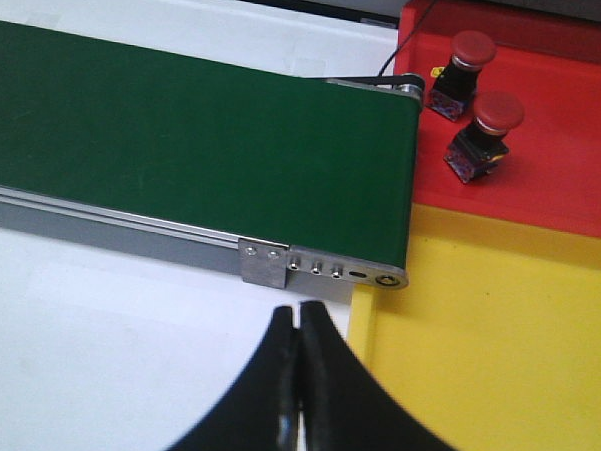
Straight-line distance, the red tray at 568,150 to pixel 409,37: 18 cm.
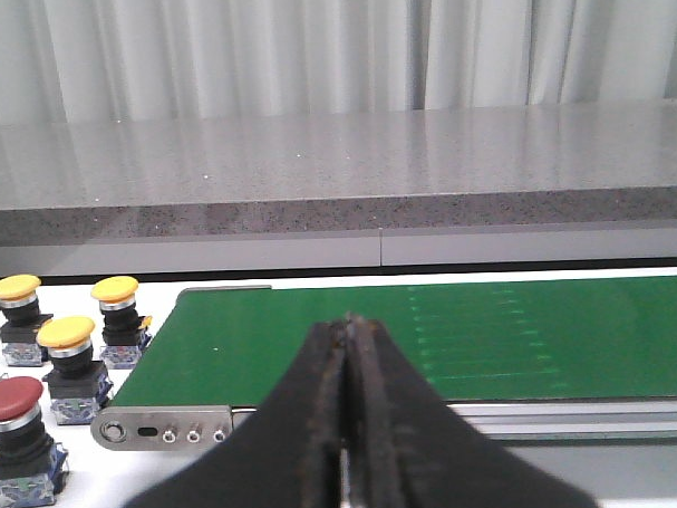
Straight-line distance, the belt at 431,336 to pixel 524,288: 11 cm.
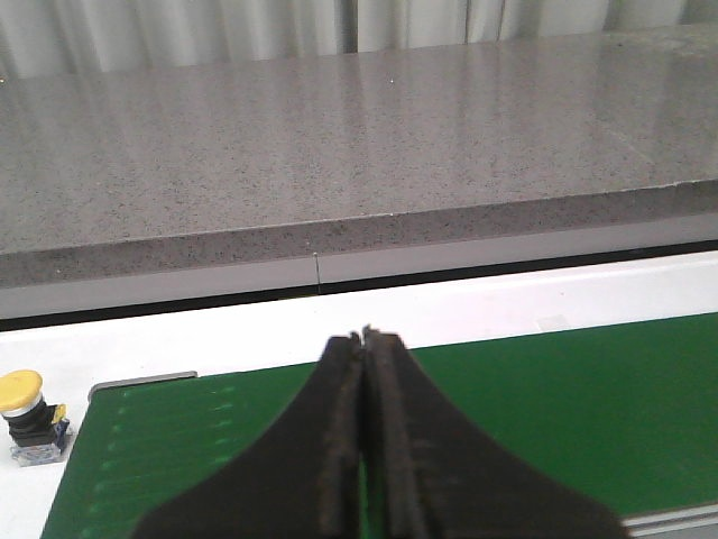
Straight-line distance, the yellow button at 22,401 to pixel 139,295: 19 cm.
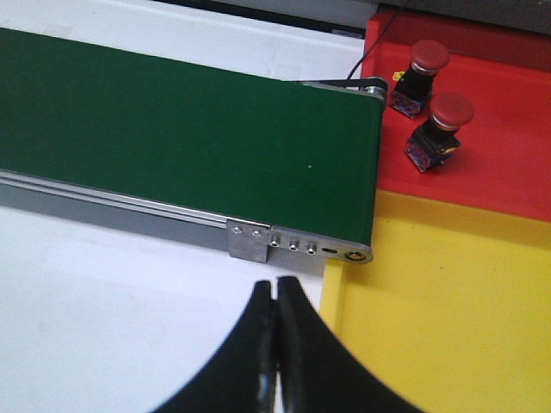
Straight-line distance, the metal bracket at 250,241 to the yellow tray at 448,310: 18 cm.
